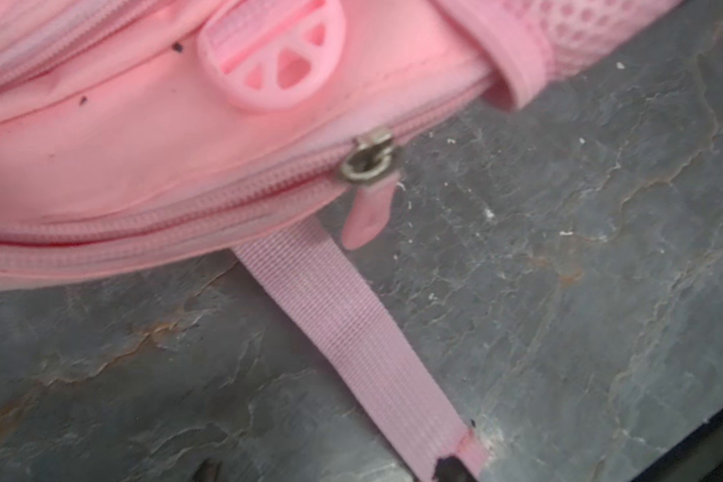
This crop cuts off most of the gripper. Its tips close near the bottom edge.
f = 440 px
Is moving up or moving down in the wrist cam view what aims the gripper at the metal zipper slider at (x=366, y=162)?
up
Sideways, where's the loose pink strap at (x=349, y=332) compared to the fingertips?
right by 8 mm
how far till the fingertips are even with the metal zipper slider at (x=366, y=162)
roughly 15 mm
